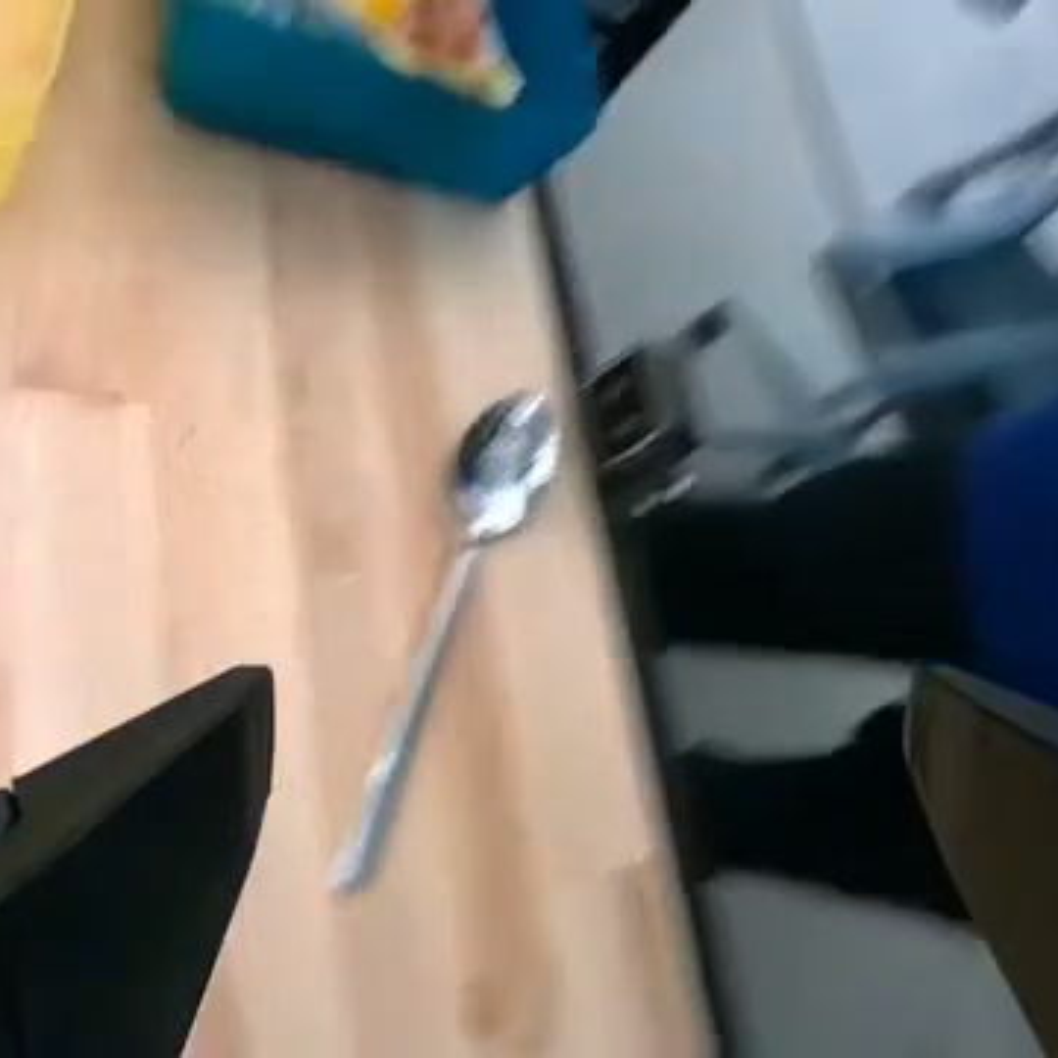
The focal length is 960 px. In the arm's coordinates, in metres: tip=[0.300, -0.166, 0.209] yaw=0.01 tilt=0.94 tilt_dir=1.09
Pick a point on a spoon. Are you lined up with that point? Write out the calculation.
Spoon: at (512, 439)
Going straight down, the gripper lands at: (140, 877)
Offset right in the picture ≈ 0.113 m
Offset up in the picture ≈ 0.174 m
Picture right, in the arm's axes = (cos(yaw), sin(yaw)) = (cos(0.01), sin(0.01)) = (1.000, 0.010)
Picture up, in the arm's axes = (-sin(yaw), cos(yaw)) = (-0.010, 1.000)
Move = offset right × picture right + offset up × picture up = 0.113 × (1.000, 0.010) + 0.174 × (-0.010, 1.000) = (0.111, 0.175) m
New position = tip + move = (0.300, -0.166) + (0.111, 0.175) = (0.411, 0.009) m
Distance to move = √(0.111² + 0.175²) = 0.207 m
Lined up (within 0.02 m)? 0.207 ≥ 0.02, so no
